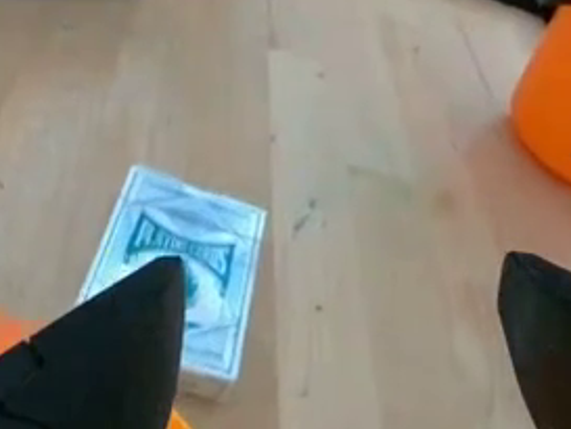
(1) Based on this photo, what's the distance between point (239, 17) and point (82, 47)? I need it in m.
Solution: 0.125 metres.
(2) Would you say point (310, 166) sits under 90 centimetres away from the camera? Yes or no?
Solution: Yes.
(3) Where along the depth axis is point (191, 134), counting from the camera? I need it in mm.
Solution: 363 millimetres.
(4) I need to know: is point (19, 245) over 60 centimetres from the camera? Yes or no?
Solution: No.
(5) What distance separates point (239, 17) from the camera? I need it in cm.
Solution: 45.9 centimetres.
